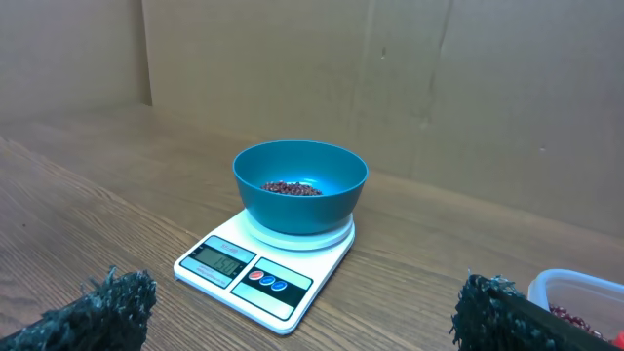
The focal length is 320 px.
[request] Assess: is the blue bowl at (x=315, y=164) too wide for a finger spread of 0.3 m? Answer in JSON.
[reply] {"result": false}
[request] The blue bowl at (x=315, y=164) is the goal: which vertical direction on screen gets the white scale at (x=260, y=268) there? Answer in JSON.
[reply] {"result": "up"}
